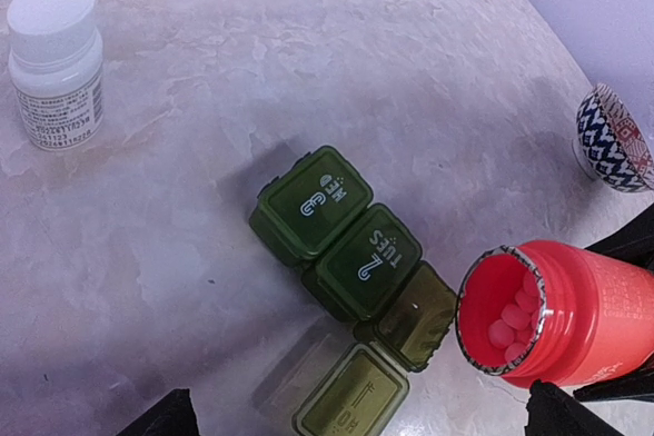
Is the closest approach of the TCP's axis to the uncapped orange bottle at 578,311 within 3.8 centimetres? no
Compute the lateral displacement of the containers at 367,264 from the center of the fingertips. Report lengths in cm. Use a full sentence. Centering the tool tip on the containers at 367,264 calls for a sideways translation of 0.3 centimetres right.
Give me the range from the camera to the uncapped orange bottle at 578,311. Report lengths in cm. Use a full sentence. Along the camera's viewing axis, the uncapped orange bottle at 578,311 is 10.2 centimetres out.
What lateral and vertical jog brings the TCP onto the line toward the white capped bottle at 55,62? Report lengths in cm. Use a full sentence. The in-plane displacement between the gripper axis and the white capped bottle at 55,62 amounts to 8.8 centimetres left and 9.1 centimetres up.
Before grasping, in my camera's picture, do I need to go up or down to point straight at the containers at 367,264? Use a full sentence. In image space, the end effector points at the containers at 367,264 after moving up.
How should the TCP move vertically in its camera image, up or down, to point straight at the blue-patterned bowl at 614,140? Use a full sentence. To aim directly at the blue-patterned bowl at 614,140, the end effector must shift, in its own camera frame, up.
Tell me the along-axis distance from the gripper's tips to the containers at 367,264. Report lengths in cm. Use a full sentence. Along the gripper's pointing direction, the containers at 367,264 lies ahead of the fingertips by 5.5 centimetres.
